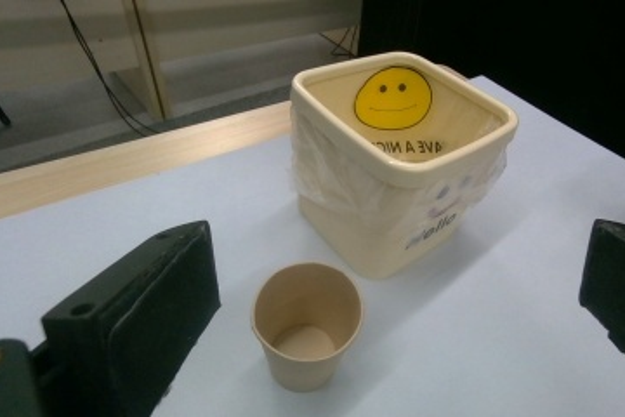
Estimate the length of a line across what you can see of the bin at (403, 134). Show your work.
Actual span ≈ 20.5 cm
Edge pixels: (314, 227), (444, 69)
Span in the image = √((444 − 314)² + (227 − 69)²) = 205 px
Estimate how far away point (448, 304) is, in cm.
35.9
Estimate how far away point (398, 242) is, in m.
0.32
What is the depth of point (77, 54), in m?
1.19
